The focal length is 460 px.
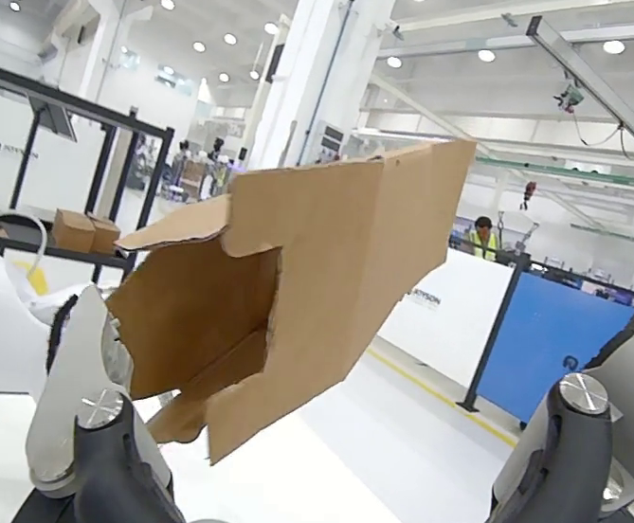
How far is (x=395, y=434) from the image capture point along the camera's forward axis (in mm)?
2193

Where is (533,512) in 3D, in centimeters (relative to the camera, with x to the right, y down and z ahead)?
(3.0, 3.6, 6.2)

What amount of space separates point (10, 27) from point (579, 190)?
7748 mm

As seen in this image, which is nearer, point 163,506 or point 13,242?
point 163,506

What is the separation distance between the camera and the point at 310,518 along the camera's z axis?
1.657 feet

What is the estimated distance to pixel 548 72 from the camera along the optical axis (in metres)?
4.850

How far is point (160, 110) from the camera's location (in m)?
5.689

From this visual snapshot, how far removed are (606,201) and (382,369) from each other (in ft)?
11.576

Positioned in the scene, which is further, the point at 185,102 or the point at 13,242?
the point at 185,102

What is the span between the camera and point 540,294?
2.570 m

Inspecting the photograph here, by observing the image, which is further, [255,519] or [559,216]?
[559,216]

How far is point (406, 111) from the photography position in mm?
5498

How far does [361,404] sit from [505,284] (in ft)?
3.661

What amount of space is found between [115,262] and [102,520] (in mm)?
1375

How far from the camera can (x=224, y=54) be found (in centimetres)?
577.8

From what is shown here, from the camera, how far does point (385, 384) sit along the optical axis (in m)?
2.837

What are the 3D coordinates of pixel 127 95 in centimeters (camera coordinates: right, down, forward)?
(-235.1, -200.3, 579.3)

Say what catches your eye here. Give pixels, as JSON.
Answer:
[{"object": "carton", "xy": [309, 273]}]
